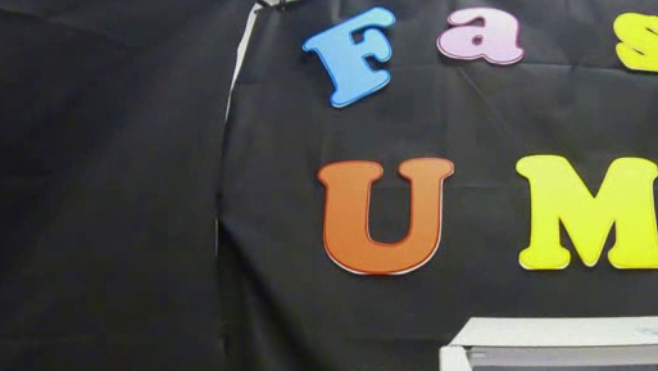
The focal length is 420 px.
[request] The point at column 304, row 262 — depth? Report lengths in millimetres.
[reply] 922 mm
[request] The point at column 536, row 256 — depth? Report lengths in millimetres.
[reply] 765 mm
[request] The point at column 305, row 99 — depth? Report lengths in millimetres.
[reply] 1081 mm
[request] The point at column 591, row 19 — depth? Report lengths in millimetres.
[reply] 908 mm
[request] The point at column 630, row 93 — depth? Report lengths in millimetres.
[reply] 807 mm
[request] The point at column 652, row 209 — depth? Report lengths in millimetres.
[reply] 699 mm
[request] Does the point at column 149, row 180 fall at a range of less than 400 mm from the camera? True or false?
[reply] false
